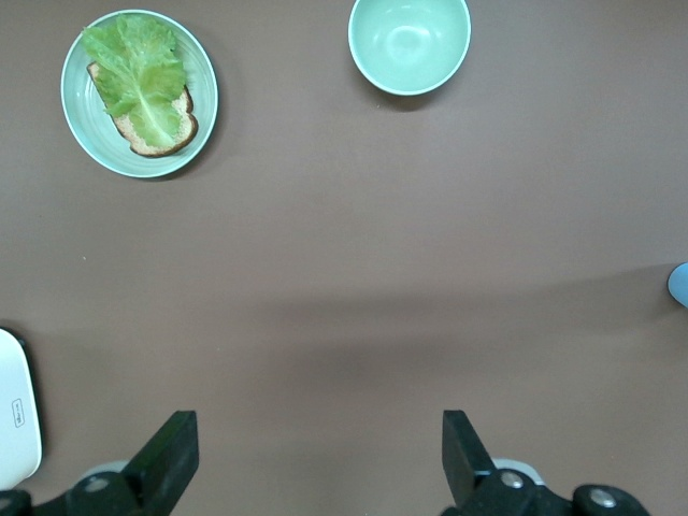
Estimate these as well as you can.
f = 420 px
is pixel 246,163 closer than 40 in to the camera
yes
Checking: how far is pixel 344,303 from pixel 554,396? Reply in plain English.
12.3 in or so.
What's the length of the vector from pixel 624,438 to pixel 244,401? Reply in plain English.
roughly 20.8 in
